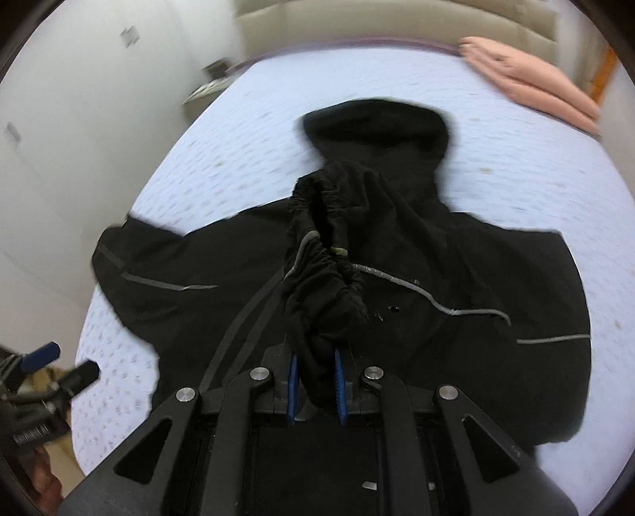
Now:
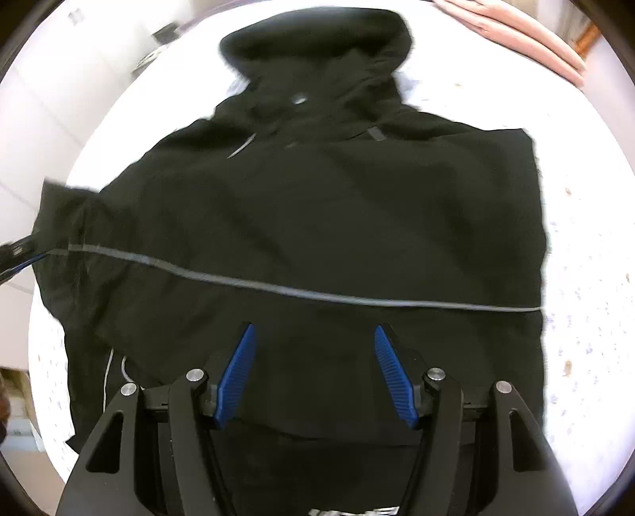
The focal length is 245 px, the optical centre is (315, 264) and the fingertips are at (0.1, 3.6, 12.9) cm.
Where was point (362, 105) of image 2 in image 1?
[417, 206]
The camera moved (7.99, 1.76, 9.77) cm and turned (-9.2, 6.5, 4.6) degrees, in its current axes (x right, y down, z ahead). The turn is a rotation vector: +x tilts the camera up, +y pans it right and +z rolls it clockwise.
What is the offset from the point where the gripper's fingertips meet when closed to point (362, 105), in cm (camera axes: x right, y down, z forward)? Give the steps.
Same point in image 1: (417, 206)
Lens distortion: too large to triangulate
Depth ≈ 21.0 cm
Right of the camera ≈ 4.9 cm
Down from the camera ≈ -16.4 cm
Offset = (right, down, depth) − fingertips = (4.9, -16.4, 21.0) − (0.1, 3.6, 12.9) = (4.8, -20.0, 8.1) cm
Is that point where the fingertips would close? no
